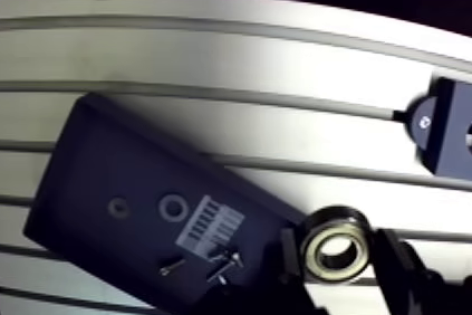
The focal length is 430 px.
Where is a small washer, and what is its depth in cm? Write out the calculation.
Location: (172, 204)
Opposite edges: (159, 208), (189, 208)
Size in pixels = 189 - 159 = 30 px
Actual size ≈ 2.4 cm
Depth = focal length × actual size / size in pixels = 430 × 2.4 / 30 = 34.4 cm
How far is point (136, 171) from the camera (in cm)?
31.9
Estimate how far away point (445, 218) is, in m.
0.353
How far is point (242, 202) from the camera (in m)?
0.331
